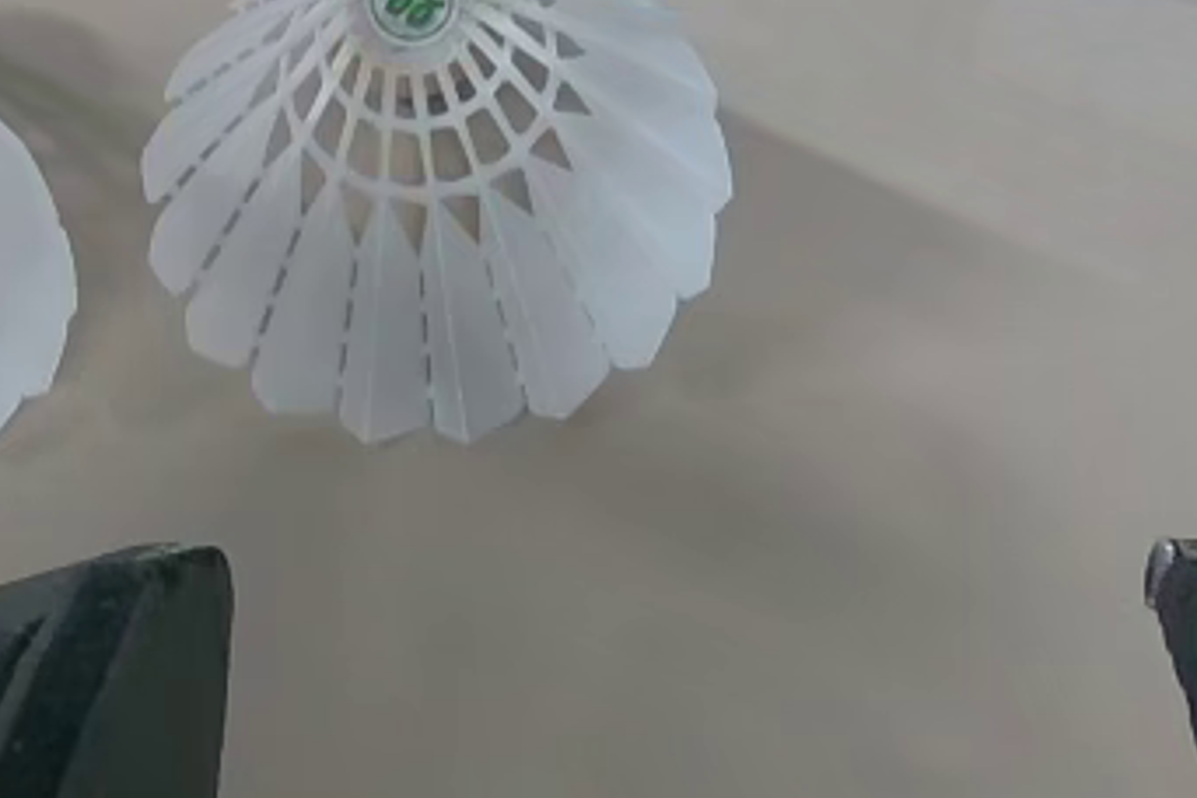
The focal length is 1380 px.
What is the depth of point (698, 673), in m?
0.148
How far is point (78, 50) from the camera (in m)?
0.205
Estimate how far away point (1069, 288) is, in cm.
18.6
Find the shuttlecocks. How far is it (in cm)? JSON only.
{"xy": [435, 180], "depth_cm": 17.1}
